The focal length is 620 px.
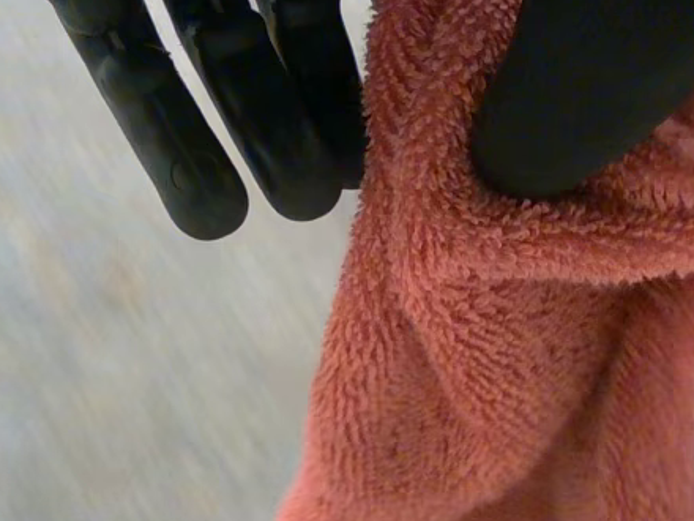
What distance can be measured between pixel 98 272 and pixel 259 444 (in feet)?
0.71

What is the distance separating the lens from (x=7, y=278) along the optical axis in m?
0.58

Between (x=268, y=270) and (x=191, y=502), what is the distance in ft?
0.71

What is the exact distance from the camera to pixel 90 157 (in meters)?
0.60

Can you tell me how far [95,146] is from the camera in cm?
60.3

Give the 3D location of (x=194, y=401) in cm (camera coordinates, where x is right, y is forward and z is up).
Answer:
(-13.7, 57.6, -12.7)

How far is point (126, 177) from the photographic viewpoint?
1.972 feet

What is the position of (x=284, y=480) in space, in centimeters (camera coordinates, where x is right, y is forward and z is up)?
(-5.5, 57.1, -19.7)

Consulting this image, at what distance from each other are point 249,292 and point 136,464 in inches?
7.07

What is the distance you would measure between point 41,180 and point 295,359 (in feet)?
0.97

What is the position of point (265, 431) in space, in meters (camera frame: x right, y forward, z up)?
(-0.073, 0.576, -0.155)

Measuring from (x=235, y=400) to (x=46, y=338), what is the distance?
180mm

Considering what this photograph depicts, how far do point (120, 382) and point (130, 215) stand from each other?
15.5cm

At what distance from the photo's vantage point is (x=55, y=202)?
59.3cm

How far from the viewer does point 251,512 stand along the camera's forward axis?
566 mm

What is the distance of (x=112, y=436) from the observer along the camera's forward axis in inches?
22.36

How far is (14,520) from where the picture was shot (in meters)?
0.55

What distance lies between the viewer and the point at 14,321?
1.891 feet
